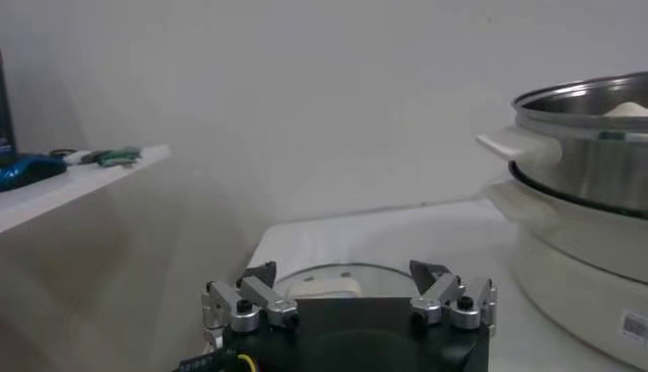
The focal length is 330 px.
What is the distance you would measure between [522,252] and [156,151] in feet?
1.763

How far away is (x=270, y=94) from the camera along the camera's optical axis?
617mm

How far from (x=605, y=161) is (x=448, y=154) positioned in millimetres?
392

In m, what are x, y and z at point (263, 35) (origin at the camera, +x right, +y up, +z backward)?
(-0.112, 0.270, -0.583)

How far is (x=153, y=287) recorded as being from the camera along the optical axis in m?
0.772

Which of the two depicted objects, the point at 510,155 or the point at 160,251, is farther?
the point at 160,251

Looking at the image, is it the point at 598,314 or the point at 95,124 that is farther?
the point at 95,124

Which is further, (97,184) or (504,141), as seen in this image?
(97,184)

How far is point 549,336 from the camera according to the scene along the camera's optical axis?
32.8cm

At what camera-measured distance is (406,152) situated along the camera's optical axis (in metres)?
0.638

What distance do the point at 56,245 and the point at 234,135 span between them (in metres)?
0.504

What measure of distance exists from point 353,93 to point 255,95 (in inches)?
7.18

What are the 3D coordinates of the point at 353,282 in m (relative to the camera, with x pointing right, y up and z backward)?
(0.029, -0.100, -0.358)

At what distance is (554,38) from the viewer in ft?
1.823

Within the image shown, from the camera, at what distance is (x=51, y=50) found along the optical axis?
611mm

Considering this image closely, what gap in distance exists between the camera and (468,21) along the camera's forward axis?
0.555 metres

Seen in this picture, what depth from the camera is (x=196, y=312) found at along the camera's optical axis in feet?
2.584
